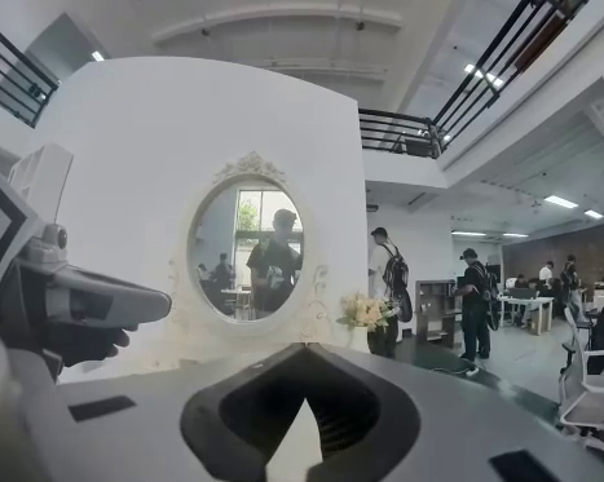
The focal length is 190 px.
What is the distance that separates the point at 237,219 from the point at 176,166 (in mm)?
381

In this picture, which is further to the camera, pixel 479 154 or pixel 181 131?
pixel 479 154

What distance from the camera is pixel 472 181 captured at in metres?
2.044

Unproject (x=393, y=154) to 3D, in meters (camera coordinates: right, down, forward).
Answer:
(1.232, -1.182, 2.379)

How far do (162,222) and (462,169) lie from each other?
2992 millimetres

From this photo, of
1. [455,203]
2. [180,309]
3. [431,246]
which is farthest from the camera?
[431,246]

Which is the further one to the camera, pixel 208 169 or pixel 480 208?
pixel 480 208

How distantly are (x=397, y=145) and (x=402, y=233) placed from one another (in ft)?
5.174

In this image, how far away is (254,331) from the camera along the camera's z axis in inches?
25.49

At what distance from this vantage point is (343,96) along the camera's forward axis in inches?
34.75

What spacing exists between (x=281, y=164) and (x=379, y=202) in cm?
296.8

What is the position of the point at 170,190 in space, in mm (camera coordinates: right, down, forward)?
(-562, -217, 739)

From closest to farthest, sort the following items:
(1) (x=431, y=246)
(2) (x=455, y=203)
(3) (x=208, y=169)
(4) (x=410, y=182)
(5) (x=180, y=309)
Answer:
1. (5) (x=180, y=309)
2. (3) (x=208, y=169)
3. (4) (x=410, y=182)
4. (2) (x=455, y=203)
5. (1) (x=431, y=246)

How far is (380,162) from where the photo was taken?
2.355 metres

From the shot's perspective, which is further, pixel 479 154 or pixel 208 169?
pixel 479 154

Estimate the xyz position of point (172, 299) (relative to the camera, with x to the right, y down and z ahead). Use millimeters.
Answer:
(-509, 225, 675)

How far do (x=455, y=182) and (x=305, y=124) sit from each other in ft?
7.897

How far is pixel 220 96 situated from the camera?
32.84 inches

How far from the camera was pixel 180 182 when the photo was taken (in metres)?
0.746

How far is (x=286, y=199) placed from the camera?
75.5 cm

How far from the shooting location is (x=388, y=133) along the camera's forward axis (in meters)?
2.618

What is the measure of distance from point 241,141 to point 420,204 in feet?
10.824

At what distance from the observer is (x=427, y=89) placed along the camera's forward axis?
10.122 ft
